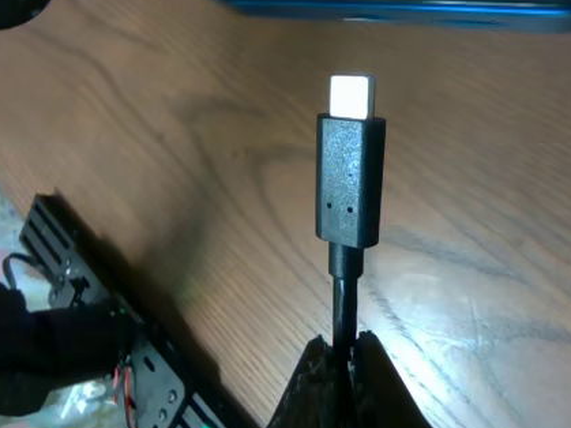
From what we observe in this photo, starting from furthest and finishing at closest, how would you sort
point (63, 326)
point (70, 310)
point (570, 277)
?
point (70, 310) → point (63, 326) → point (570, 277)

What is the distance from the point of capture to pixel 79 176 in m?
0.50

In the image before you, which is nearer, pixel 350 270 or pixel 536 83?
pixel 350 270

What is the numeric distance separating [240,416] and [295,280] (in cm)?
11.6

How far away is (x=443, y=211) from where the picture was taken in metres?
0.26

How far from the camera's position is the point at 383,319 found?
27.8 cm

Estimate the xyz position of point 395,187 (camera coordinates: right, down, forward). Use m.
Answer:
(0.072, -0.017, 0.279)

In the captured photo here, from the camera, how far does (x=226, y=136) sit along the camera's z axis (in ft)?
1.22

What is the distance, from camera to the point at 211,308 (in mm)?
369

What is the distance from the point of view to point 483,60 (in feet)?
0.82

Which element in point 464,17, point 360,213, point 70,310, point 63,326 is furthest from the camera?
point 70,310

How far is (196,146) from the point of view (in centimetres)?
39.1

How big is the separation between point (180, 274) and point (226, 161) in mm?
108

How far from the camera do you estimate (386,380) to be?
0.233 ft

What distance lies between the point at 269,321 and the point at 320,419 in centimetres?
27.7

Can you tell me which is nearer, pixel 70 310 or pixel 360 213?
pixel 360 213

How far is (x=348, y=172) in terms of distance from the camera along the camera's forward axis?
8.2 centimetres

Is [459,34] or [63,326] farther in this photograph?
[63,326]

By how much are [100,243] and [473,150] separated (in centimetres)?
37.3

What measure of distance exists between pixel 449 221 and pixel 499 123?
0.06 meters

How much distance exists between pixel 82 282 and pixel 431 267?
0.33 m

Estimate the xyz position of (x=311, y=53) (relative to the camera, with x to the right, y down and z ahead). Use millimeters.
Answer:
(20, -118, 326)

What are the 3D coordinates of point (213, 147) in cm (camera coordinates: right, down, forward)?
(-5.9, -5.6, 38.0)
